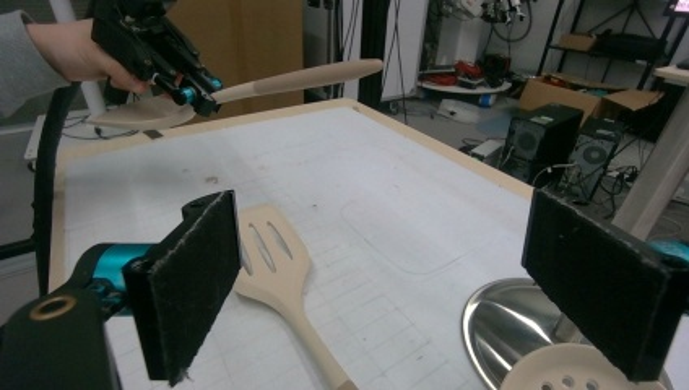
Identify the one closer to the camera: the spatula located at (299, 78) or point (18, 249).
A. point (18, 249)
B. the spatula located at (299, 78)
B
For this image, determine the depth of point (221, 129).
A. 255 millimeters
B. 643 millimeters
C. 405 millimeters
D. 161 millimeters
B
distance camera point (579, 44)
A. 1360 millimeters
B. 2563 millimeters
B
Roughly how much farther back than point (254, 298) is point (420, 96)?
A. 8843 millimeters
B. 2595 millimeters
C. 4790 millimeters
B
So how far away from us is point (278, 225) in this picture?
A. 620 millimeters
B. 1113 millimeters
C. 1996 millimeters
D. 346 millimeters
D
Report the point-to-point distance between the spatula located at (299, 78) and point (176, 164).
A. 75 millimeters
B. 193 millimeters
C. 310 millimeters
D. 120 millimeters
C
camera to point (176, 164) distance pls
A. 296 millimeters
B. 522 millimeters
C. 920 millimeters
B
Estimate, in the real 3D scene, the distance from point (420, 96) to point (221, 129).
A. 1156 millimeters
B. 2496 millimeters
B
